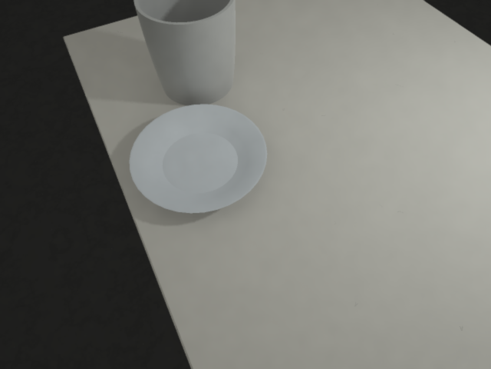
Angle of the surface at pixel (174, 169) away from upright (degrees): 90
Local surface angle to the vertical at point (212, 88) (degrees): 5
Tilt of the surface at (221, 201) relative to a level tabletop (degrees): 29
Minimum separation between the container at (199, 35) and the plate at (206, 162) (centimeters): 1.8
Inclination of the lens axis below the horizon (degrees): 57
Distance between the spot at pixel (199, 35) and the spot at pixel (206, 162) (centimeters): 16.7
